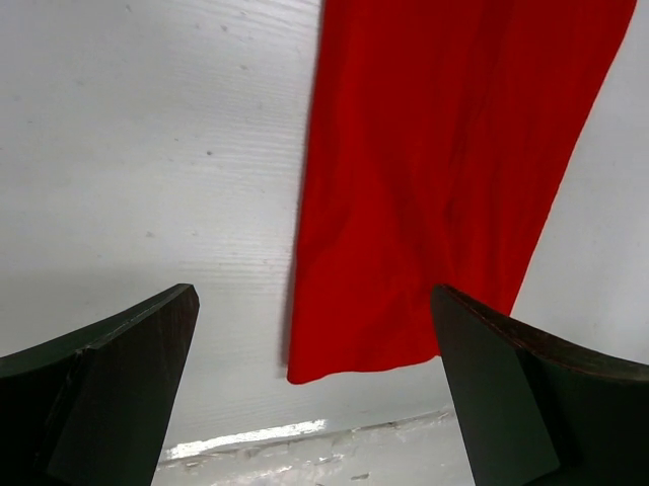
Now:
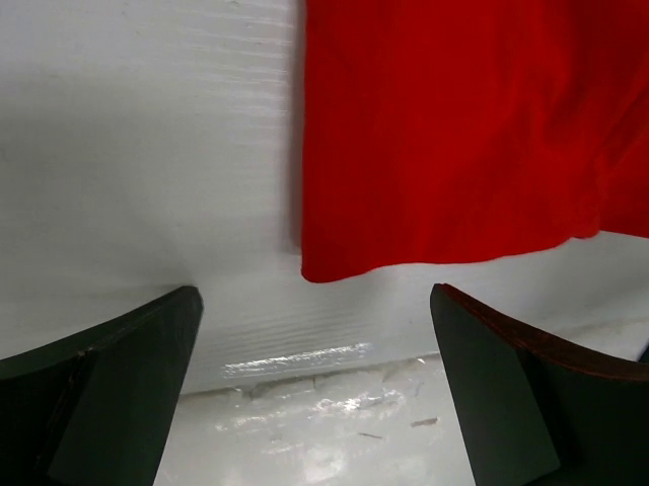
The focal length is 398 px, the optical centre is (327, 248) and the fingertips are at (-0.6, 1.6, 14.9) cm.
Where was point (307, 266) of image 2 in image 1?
[291, 372]
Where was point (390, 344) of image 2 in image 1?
[337, 420]
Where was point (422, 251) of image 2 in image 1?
[353, 365]
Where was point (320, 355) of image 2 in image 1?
[293, 427]
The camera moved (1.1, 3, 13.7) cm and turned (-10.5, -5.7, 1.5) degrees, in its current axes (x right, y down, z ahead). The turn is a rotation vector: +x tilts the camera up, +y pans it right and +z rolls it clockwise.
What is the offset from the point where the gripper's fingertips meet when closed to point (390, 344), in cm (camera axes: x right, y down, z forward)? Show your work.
In image 1: (337, 420)
Lens distortion: small, but there's too little parallax to triangulate reliably
Estimated depth ≈ 20.1 cm
Right of the camera = (x − centre x) × depth / focal length = (390 − 327) × 20.1 / 398 = 3.2 cm
Down from the camera = (y − centre y) × depth / focal length = (344 − 248) × 20.1 / 398 = 4.8 cm
From the fingertips = (right, down, depth) − fingertips = (3.2, 4.8, 20.1) − (-0.6, 1.6, 14.9) = (3.8, 3.2, 5.2) cm
Would the fingertips close on that exact spot? no
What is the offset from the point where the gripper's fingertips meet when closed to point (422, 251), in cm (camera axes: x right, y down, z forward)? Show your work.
In image 1: (353, 365)
Lens distortion: small
Corrected for the turn = (353, 365) rotated by (10.5, 5.7, -1.5) degrees = (394, 289)
Shift in y = 289 − 251 = 38 px
Pixels from centre = 289 − 248 = 41 px
Depth = (focal length × move down − pixels from centre × move ahead) / shift = (398 × 3 − 41 × 13.7) / 38 = (1194 − 561.7) / 38 = 632.3 / 38 = 16.6 cm
Right of the camera = (x − centre x) × depth / focal length = (422 − 327) × 16.6 / 398 = 4.0 cm
Down from the camera = (y − centre y) × depth / focal length = (251 − 248) × 16.6 / 398 = 0.1 cm
From the fingertips = (right, down, depth) − fingertips = (4.0, 0.1, 16.6) − (-0.6, 1.6, 14.9) = (4.6, -1.5, 1.7) cm
Would the fingertips close on that exact spot? no
